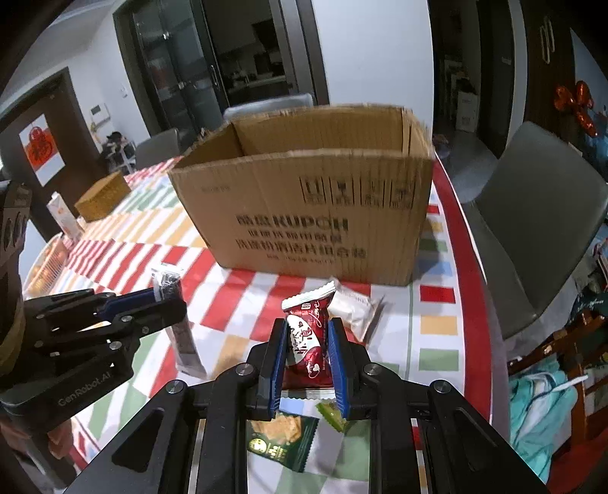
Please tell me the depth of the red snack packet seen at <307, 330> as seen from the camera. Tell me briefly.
Around 11.3 centimetres.
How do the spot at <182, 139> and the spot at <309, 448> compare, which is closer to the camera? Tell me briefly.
The spot at <309, 448>, it seems.
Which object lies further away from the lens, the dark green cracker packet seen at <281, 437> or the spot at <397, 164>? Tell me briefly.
Probably the dark green cracker packet seen at <281, 437>.
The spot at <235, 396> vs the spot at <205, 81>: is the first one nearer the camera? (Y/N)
Y
